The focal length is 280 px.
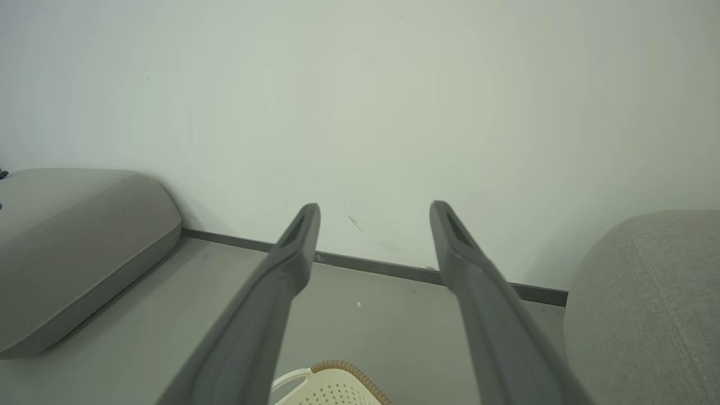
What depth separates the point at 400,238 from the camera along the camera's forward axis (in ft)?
2.192

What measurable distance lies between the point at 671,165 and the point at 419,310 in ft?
1.688

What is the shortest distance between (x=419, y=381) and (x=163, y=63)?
3.059 ft

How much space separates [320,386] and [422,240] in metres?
0.356

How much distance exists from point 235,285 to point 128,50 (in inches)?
28.03

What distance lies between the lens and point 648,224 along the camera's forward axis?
310mm

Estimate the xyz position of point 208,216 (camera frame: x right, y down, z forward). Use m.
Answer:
(-0.554, 0.056, 1.008)

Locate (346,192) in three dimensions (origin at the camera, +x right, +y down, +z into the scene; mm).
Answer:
(-33, -20, 662)

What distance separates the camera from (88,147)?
1.074 meters

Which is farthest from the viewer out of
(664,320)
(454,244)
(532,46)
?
(532,46)

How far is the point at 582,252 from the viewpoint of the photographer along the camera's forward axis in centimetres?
49.7

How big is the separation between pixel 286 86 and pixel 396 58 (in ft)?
0.807

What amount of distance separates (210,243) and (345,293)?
641mm

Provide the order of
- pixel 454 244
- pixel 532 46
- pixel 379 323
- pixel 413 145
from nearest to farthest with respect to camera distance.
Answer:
1. pixel 454 244
2. pixel 532 46
3. pixel 413 145
4. pixel 379 323

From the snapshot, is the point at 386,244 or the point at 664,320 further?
the point at 386,244

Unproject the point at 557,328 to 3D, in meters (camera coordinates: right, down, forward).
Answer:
(0.397, 0.257, 0.550)

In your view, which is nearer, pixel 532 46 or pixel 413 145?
pixel 532 46

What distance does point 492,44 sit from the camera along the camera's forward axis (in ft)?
1.280

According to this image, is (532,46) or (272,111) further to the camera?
(272,111)

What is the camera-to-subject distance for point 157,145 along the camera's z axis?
2.966 feet

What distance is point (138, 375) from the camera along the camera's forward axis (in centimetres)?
63.3

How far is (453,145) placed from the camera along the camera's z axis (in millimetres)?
494

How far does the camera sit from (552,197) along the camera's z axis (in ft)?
1.538
